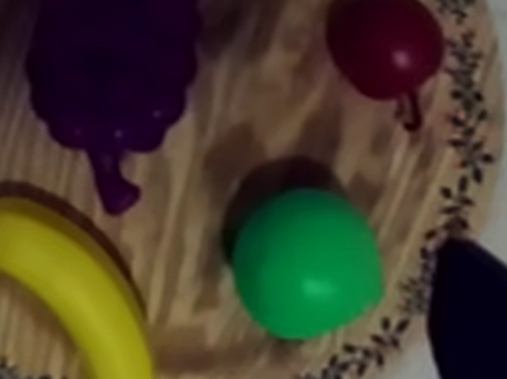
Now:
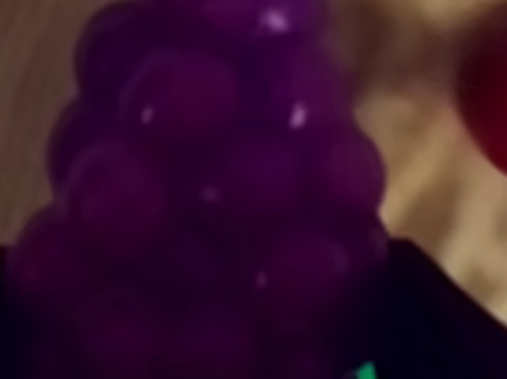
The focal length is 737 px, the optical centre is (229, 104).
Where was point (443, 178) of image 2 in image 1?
[328, 107]
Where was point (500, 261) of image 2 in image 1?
[378, 170]
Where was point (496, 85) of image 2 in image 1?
[353, 34]
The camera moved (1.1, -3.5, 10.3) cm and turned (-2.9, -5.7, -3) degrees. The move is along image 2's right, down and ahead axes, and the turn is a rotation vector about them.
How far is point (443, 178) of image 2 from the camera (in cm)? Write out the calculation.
Match in image 1: (328, 107)
Lens distortion: too large to triangulate
Depth ≈ 22.2 cm
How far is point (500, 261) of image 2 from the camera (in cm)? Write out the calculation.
Match in image 1: (378, 170)
Lens distortion: too large to triangulate
Depth ≈ 23.2 cm
